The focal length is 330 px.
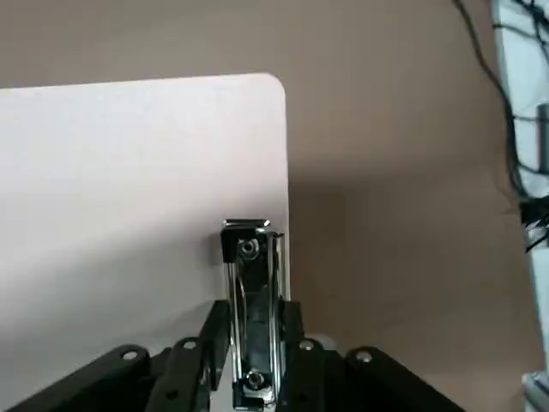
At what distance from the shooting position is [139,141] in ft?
0.579

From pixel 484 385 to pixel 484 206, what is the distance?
0.292 meters

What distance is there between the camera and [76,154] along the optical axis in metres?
0.180

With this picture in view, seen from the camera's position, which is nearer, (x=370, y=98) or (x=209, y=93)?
(x=209, y=93)

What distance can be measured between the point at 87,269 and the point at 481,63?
1.743 ft

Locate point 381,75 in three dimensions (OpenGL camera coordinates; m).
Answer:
(0.147, 0.189, -0.463)

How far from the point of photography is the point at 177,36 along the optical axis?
464mm

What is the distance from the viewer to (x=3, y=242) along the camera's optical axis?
18.7cm

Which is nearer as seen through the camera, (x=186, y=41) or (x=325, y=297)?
(x=186, y=41)

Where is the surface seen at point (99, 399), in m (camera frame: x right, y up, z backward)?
(-0.049, -0.052, -0.091)

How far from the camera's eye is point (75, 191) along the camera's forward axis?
0.187 metres

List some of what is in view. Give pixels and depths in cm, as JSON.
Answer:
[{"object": "metal clip", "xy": [252, 301], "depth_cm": 15.1}]

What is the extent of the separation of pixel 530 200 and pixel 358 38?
0.344m

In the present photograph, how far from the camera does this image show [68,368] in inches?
8.17

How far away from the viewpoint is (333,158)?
0.483 meters

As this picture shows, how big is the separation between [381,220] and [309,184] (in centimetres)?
12.0

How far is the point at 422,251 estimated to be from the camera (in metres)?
0.500

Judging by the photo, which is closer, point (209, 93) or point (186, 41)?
point (209, 93)
